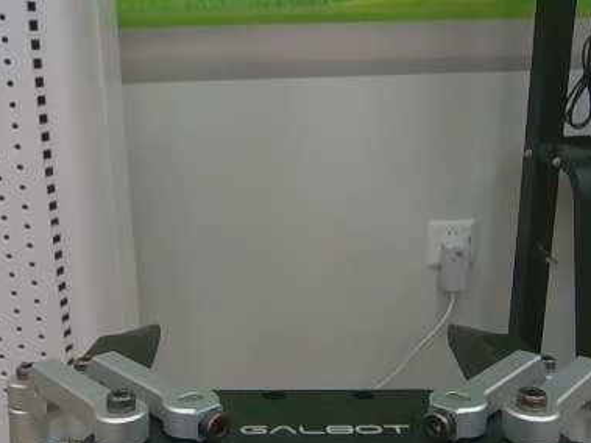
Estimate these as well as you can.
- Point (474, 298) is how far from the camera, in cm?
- 114.2 cm or so.
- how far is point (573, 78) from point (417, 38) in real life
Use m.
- Close to 0.280 m.
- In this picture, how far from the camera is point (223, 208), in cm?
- It's 103.2 cm away.
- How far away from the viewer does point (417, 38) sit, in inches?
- Roughly 38.9 in.
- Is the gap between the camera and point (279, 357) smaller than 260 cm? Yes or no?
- yes
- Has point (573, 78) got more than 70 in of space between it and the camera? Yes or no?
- no
